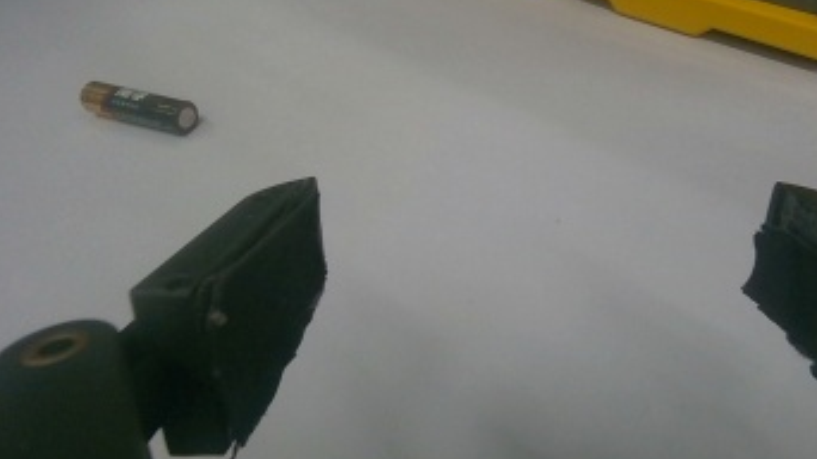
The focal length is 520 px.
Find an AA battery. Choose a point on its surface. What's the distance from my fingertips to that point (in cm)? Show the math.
Where the fingertips would meet: pixel (527, 209), depth ≈ 11.2 cm
AA battery: pixel (139, 108), depth ≈ 21.4 cm
Ahead = object depth - fingertip depth = 21.4 - 11.2 = 10.2 cm
Right of the fingertips ≈ -15.3 cm
Down from the fingertips ≈ -3.6 cm
Straight-line distance = √(ahead² + right² + down²) = √(10.2² + (-15.3)² + (-3.6)²) = 18.7 cm
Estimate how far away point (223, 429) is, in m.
0.063
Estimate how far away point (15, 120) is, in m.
0.225
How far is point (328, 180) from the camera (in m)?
0.203
